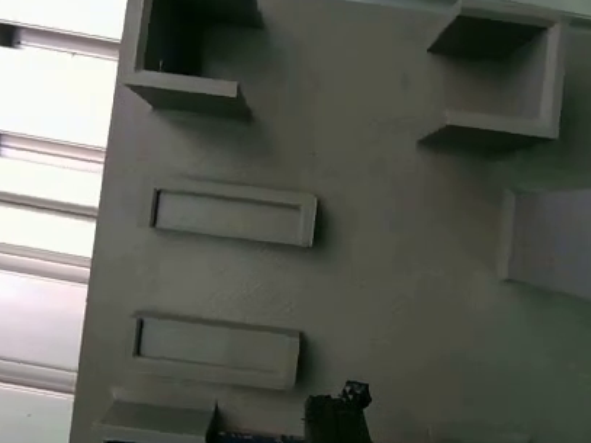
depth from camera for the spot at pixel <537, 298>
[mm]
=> 205 mm.
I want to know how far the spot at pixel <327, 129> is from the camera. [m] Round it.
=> 0.20 m.
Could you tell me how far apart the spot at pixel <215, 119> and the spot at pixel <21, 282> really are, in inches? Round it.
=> 4 in.
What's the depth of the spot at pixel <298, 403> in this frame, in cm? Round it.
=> 20 cm.
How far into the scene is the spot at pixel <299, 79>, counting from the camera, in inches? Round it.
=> 8 in.
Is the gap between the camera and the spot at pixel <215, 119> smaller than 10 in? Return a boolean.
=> True
